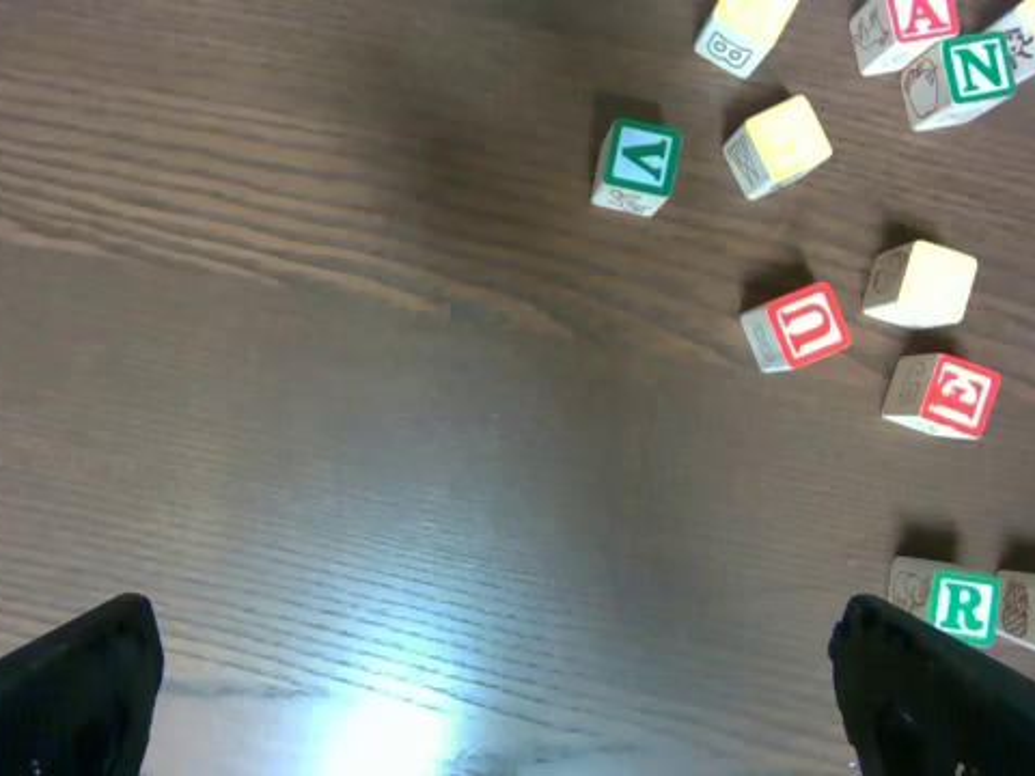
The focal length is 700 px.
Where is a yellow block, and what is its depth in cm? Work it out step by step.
Location: (783, 128)
Opposite edges: (774, 107), (806, 170)
Apparent size = sqrt((806 - 774)^2 + (170 - 107)^2) = 71 px
Physical size ≈ 3.1 cm
Depth = focal length * physical size / apparent size = 700 * 3.1 / 71 = 30.6 cm
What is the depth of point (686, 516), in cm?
32.4
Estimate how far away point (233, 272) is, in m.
0.323
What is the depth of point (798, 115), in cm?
30.0
